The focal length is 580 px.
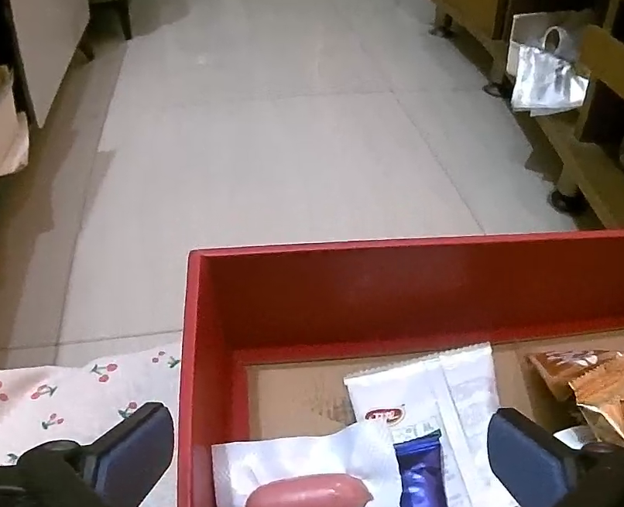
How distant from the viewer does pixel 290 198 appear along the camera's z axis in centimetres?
90.2

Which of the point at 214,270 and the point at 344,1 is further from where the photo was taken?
the point at 344,1

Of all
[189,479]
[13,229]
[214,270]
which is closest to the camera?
[189,479]

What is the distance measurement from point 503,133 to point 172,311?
71.6 centimetres

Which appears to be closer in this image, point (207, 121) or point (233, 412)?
point (233, 412)

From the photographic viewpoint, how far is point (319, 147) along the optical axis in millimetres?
1014

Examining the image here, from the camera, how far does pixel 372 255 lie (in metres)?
0.266

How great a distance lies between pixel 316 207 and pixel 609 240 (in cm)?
63.1

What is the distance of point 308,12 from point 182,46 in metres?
0.416

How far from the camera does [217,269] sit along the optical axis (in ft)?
0.859

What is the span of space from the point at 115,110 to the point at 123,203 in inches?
13.43

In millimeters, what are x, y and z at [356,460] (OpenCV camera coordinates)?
(16, 75, 201)

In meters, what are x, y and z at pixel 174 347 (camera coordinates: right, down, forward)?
(-0.074, 0.050, 0.301)

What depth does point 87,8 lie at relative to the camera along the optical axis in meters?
1.237

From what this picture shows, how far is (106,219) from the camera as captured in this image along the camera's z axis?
85.8 centimetres

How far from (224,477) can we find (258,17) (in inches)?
61.44

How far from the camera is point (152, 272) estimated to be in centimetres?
77.4

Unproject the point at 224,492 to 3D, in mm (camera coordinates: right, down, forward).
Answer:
(-33, 89, 202)

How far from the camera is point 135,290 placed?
2.447 ft

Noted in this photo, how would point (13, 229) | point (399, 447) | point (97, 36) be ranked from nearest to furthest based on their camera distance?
point (399, 447) → point (13, 229) → point (97, 36)

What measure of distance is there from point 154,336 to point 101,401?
16.93 inches

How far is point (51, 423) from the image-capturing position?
258 millimetres

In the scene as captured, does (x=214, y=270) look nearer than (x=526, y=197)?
Yes
